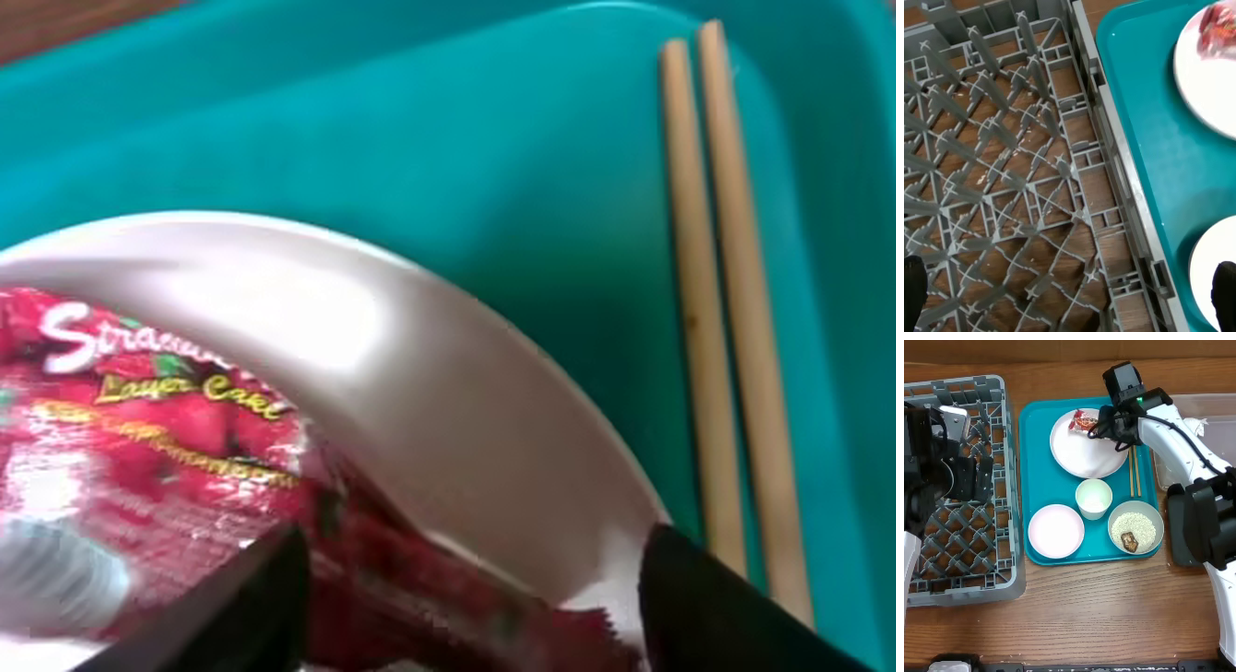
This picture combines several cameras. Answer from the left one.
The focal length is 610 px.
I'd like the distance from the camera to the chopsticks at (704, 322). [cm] Approx. 11.2 centimeters
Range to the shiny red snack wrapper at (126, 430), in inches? Approx. 4.5 inches
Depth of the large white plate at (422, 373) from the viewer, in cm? Approx. 11.2 centimeters
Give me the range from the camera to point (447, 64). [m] Approx. 0.125 meters
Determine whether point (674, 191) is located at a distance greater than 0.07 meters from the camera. Yes
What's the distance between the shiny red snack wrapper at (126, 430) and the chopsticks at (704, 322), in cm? Approx. 11.0 centimeters
